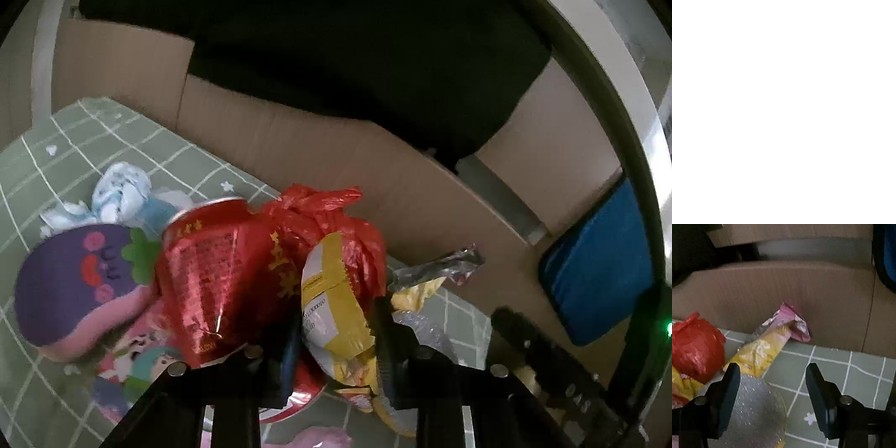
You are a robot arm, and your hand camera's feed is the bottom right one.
**Seen from the camera, which is farther off, the point at (822,413) or the point at (872,377)?**
the point at (872,377)

**does the point at (800,445) sit closer to the lens than the counter seen at (858,384) does
True or false?**
true

**quick q: the crumpled yellow wrapper seen at (759,353) under 40 centimetres from the cam? True or false?**
true

**what depth is the knotted red bag seen at (694,350) at**
18.8 centimetres

**how much deeper in the frame is the point at (753,314) than the point at (765,234)**
8.7 centimetres

**What's the range from the camera to the point at (818,242)?**
13.9 centimetres

